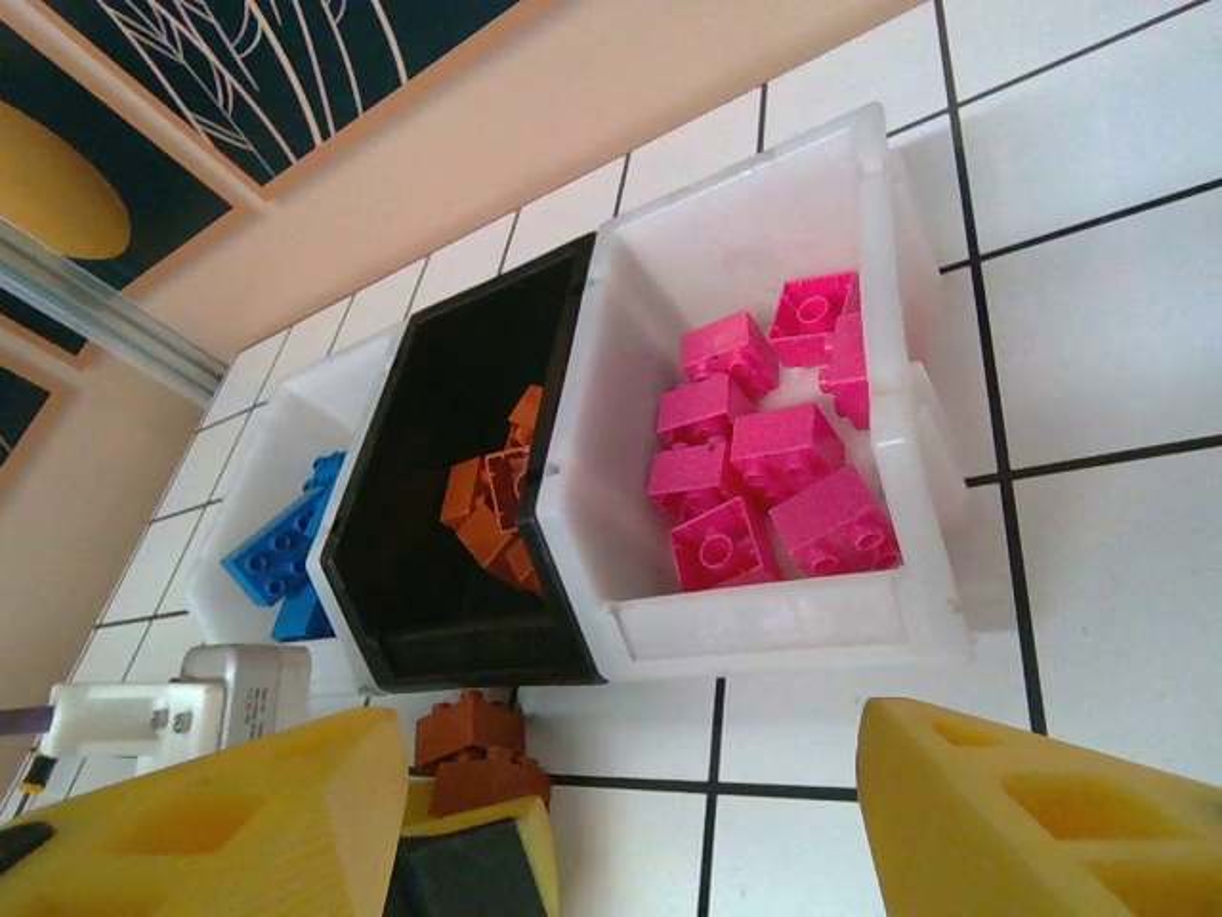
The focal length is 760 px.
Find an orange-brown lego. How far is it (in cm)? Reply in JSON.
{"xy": [468, 726], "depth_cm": 28.5}
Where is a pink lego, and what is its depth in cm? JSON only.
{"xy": [732, 344], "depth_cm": 30.4}
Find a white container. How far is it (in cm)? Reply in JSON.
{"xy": [821, 205], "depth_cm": 28.2}
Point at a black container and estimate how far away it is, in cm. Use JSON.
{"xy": [409, 568], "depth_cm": 34.3}
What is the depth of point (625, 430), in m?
0.289
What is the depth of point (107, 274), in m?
0.719
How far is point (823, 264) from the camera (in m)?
0.305
